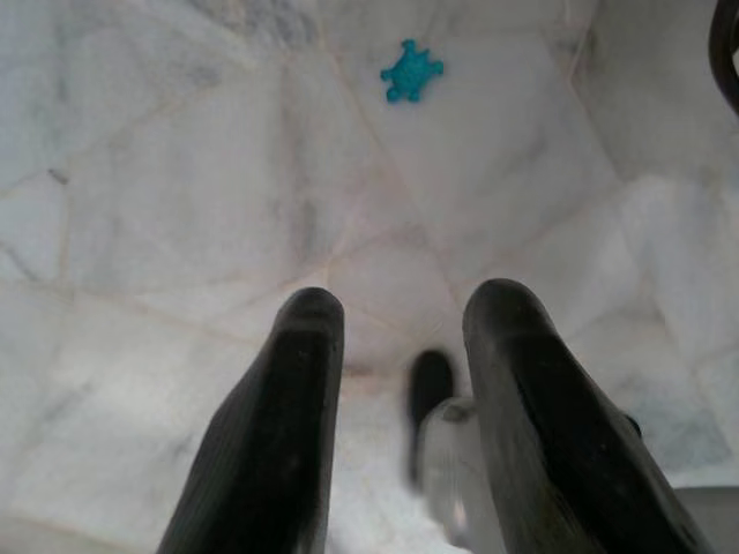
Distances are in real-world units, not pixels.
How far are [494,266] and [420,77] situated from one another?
0.286 m

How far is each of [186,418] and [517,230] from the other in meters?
0.533

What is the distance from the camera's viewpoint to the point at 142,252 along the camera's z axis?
0.647m

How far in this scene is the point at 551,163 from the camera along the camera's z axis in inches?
26.07

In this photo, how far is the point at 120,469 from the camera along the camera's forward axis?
2.063ft

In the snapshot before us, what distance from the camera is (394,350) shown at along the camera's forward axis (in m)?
0.642

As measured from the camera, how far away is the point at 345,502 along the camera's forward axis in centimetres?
62.5

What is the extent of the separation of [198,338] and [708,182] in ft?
2.522

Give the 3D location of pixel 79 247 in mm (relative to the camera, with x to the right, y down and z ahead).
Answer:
(-421, -41, 646)

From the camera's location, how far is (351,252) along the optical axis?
650mm

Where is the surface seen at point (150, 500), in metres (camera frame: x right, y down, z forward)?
(-0.311, 0.308, 0.628)

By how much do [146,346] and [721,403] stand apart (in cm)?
81.2

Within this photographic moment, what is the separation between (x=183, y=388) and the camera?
637 millimetres

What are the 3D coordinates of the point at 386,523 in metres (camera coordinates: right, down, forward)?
(0.013, 0.336, 0.625)

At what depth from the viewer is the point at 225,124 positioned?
0.657 metres

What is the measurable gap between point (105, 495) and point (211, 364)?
0.753 ft

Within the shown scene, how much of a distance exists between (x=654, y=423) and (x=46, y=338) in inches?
33.83

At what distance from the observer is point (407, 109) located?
2.166ft
